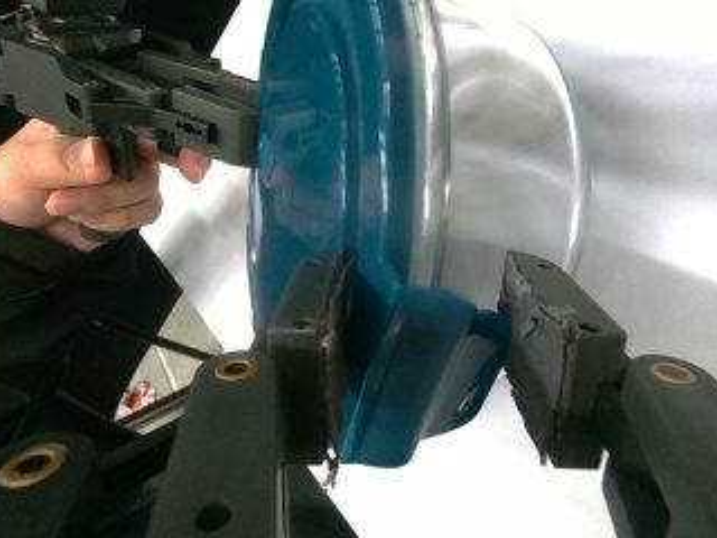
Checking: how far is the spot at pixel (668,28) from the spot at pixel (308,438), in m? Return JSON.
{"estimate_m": 0.192}
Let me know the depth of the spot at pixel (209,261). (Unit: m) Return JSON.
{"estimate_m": 0.362}
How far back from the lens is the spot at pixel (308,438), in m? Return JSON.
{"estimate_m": 0.074}
